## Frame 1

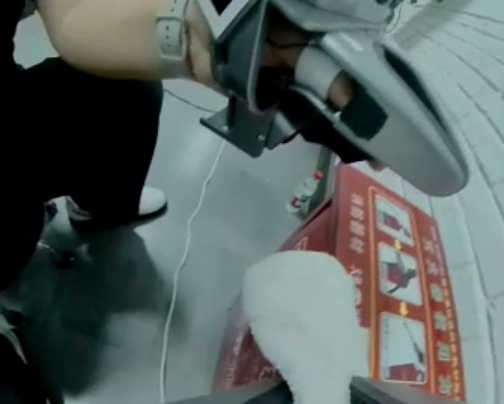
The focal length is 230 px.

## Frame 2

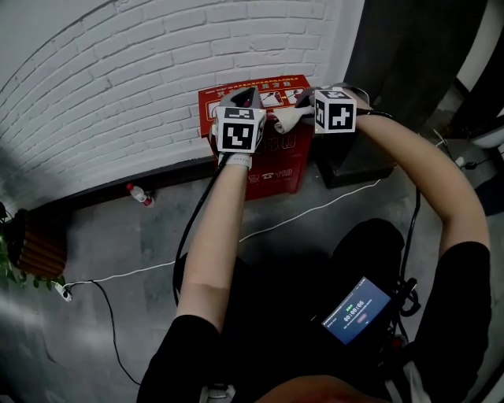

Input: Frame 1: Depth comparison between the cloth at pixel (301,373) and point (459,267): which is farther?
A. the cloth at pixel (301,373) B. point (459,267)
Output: B
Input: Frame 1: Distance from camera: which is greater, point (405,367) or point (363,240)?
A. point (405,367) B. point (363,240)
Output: B
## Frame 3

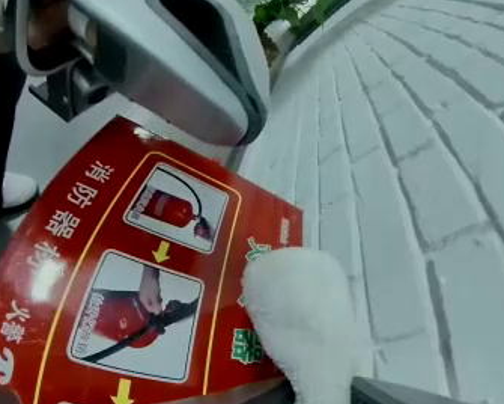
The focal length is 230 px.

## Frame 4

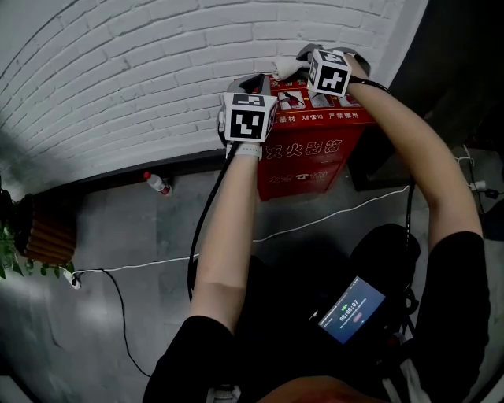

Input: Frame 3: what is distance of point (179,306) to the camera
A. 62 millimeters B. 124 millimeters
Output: B
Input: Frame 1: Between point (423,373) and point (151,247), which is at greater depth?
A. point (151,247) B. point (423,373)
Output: A
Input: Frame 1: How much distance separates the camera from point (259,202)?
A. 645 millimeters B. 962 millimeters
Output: B
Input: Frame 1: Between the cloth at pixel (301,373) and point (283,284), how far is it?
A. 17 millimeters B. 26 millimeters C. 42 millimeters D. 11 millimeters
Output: C
